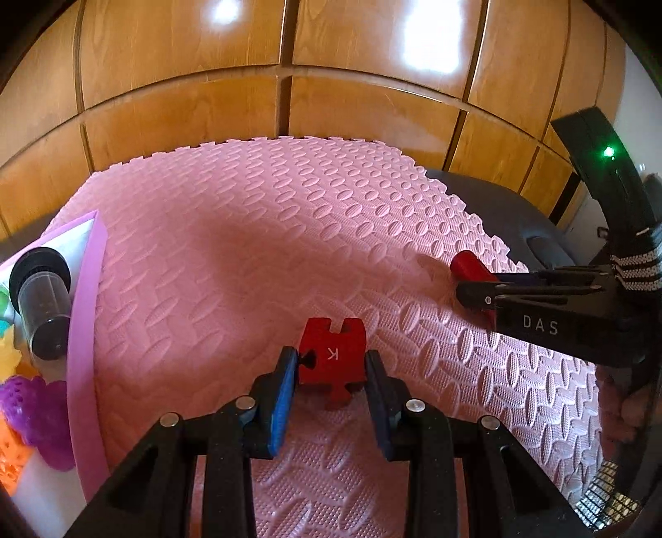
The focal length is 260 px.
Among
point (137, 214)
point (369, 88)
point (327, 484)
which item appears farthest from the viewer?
point (369, 88)

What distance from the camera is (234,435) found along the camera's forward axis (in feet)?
0.20

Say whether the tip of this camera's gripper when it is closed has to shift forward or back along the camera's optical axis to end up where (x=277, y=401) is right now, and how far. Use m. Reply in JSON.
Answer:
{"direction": "back", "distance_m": 0.049}

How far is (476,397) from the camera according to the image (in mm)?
126

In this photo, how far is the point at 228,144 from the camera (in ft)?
1.15

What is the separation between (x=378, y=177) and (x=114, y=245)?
1.037 feet

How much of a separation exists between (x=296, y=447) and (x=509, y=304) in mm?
116

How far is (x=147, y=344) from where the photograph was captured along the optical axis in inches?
4.75

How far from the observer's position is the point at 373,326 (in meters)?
0.15

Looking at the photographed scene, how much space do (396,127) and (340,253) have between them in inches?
15.83

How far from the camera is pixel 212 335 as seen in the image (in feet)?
0.44

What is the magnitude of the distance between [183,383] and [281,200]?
190mm

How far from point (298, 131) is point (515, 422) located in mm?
500

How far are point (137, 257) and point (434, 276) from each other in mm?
244

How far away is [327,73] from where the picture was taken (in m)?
0.32

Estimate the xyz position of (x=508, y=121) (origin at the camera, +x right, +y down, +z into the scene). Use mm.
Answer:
(477, -447, 437)

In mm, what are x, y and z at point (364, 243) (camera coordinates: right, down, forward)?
(30, -37, 209)

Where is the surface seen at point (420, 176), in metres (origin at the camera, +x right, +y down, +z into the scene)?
(0.138, -0.170, 0.343)

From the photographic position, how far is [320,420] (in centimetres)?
11.2

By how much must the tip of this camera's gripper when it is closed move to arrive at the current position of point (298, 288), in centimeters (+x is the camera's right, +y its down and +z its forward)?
(-2.0, -3.5, 3.7)

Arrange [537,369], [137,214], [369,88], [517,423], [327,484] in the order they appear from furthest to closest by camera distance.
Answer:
[369,88]
[137,214]
[537,369]
[517,423]
[327,484]

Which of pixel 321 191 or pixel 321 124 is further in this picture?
pixel 321 124

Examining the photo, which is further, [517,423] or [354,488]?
[517,423]

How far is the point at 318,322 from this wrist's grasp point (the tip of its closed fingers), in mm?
18

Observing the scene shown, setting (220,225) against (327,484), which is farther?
(220,225)

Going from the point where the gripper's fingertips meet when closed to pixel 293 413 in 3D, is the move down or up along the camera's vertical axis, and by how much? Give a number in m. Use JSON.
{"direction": "down", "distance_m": 0.026}

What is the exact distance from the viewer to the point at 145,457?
0.156ft
